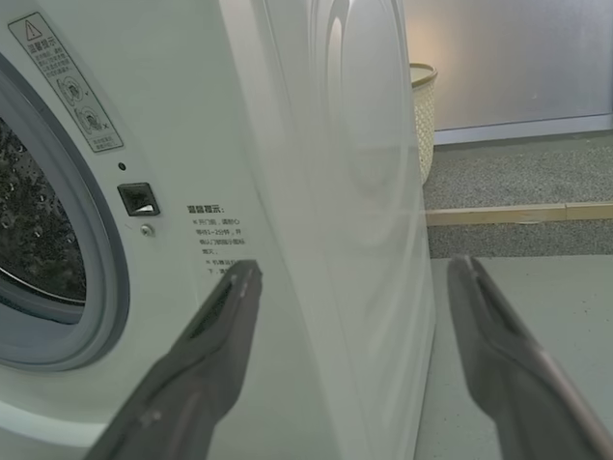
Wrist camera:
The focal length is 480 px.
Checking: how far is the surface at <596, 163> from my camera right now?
967 millimetres
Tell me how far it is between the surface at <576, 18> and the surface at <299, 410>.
1065 millimetres
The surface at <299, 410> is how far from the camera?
328 millimetres
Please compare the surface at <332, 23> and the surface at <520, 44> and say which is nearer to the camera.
the surface at <332, 23>
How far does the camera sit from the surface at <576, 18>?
974 millimetres
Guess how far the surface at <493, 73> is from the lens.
1087 millimetres
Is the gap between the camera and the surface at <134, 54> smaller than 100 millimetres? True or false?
false
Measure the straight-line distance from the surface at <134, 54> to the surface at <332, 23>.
154 millimetres
